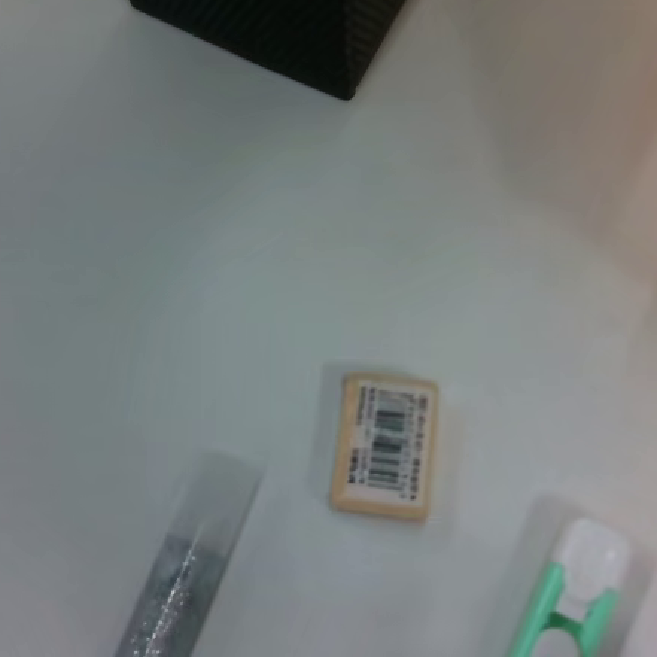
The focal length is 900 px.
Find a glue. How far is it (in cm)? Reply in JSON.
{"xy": [183, 583], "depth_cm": 21.1}
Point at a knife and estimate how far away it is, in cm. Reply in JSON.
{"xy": [571, 598], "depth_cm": 19.4}
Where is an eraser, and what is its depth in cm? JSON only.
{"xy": [385, 444], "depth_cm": 20.6}
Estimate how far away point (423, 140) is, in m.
0.24
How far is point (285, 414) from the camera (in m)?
0.22
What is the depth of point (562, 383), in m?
0.22
